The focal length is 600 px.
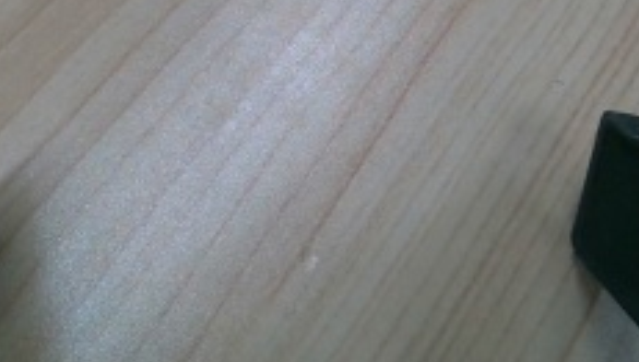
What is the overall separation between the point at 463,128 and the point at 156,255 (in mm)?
57

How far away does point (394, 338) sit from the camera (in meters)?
0.096

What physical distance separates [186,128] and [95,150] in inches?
0.63

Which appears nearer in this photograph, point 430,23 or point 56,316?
point 56,316

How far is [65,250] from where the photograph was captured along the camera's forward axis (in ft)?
0.305

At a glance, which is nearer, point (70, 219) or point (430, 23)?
point (70, 219)

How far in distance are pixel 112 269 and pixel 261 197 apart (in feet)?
0.088

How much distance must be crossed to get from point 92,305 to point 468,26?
0.084 meters

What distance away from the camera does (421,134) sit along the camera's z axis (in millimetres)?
108

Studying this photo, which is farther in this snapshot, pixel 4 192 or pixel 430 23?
pixel 430 23

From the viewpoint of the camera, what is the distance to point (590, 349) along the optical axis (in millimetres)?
100

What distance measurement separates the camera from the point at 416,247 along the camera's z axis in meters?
0.101

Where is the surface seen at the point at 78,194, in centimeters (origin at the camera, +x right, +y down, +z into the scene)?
(-4.0, 0.2, 9.6)

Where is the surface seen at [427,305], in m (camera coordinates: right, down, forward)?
(0.016, 0.019, 0.098)

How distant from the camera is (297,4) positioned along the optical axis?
0.113 m

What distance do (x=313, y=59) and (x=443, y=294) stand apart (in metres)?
0.046

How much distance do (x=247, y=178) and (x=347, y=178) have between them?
0.017 meters

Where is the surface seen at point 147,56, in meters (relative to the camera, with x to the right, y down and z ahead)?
(-0.031, -0.023, 0.106)

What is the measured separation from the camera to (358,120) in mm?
107

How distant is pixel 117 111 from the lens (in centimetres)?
10.2

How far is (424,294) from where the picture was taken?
0.325ft
